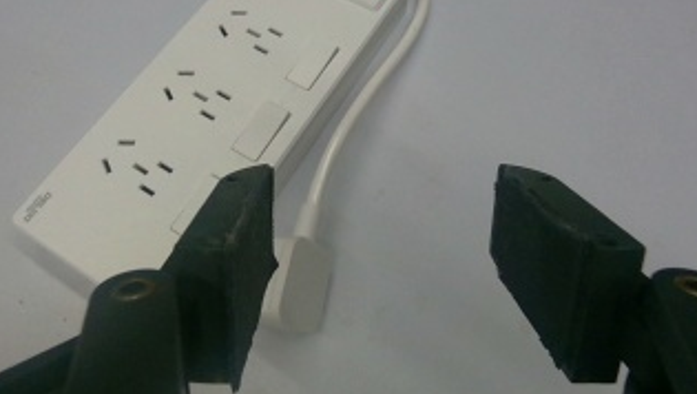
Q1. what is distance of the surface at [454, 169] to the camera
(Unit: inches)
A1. Close to 9.4 in.

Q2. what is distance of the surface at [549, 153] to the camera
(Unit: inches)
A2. Close to 9.6 in.

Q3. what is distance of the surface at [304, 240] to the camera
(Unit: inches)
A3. Close to 7.6 in.

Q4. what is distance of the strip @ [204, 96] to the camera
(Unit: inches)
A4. Close to 8.8 in.

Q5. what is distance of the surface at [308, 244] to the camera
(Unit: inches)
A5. Close to 7.7 in.

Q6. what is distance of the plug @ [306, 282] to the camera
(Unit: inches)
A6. Close to 7.7 in.

